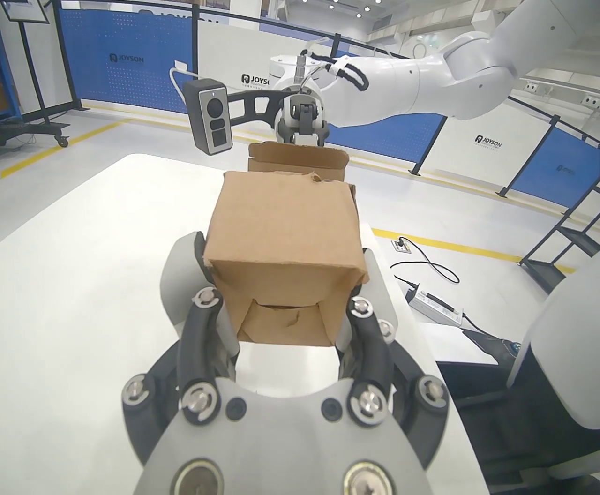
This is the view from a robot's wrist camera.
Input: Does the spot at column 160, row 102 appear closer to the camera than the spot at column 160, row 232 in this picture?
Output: no
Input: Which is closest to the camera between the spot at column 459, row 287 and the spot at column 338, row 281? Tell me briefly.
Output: Going with the spot at column 338, row 281.
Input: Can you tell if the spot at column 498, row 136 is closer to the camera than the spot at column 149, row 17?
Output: no
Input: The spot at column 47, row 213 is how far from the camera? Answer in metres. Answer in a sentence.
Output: The depth is 0.32 meters.
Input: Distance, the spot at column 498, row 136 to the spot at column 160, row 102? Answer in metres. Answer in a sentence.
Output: It's about 4.19 meters.
